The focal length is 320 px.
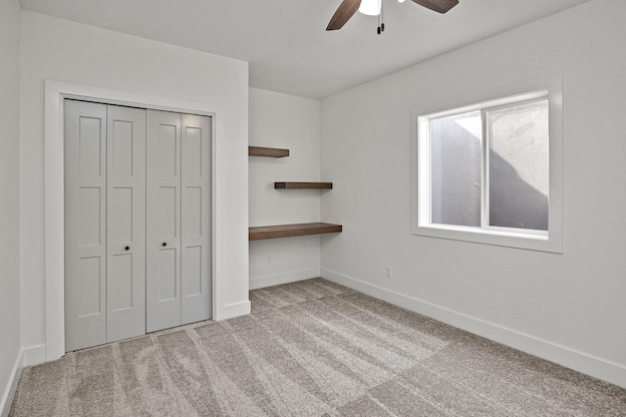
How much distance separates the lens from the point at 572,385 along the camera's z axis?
2170 millimetres

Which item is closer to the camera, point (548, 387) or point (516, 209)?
point (548, 387)

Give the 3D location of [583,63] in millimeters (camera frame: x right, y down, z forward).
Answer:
(1911, -1026, 2298)

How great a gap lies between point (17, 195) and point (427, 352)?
3.31m

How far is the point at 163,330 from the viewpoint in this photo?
303 centimetres

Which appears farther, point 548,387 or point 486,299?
point 486,299

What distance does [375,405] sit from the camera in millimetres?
1972

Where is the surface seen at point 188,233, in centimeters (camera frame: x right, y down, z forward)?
(-123, 24, 318)

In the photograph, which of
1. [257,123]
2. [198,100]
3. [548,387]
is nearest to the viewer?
[548,387]

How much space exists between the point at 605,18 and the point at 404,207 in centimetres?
214

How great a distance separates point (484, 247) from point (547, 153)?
913mm

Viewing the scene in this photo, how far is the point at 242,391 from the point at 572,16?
137 inches

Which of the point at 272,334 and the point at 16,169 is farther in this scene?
the point at 272,334

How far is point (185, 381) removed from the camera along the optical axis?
221cm

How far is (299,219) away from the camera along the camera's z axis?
4742 millimetres

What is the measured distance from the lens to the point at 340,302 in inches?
150

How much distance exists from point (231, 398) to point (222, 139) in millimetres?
2298

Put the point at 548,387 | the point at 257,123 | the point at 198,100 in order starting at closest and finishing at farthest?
the point at 548,387
the point at 198,100
the point at 257,123

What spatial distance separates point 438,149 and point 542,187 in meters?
1.07

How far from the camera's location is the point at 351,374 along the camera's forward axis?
2298 millimetres

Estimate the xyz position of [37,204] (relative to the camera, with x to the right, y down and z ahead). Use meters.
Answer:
(-2.09, -0.03, 2.45)

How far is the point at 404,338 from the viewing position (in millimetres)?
2862

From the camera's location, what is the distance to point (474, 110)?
3.09m
